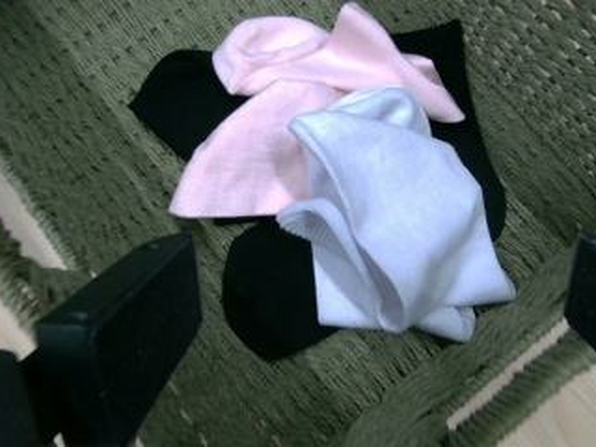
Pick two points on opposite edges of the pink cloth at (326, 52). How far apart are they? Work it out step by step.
Real span ≈ 12.8 cm
Edge pixels: (227, 39), (435, 67)
Span in pixels = sqrt((435 - 227)^2 + (67 - 39)^2) = 210 px
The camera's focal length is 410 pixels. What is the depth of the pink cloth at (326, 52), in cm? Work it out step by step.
Distance = focal length * real span / span in pixels = 410 * 12.8 / 210 = 25.0 cm
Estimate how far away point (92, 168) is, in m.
0.262
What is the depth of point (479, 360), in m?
0.191
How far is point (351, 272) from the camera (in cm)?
23.3
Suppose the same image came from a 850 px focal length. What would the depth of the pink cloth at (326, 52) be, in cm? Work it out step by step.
Distance = focal length * real span / span in pixels = 850 * 12.8 / 210 = 51.8 cm
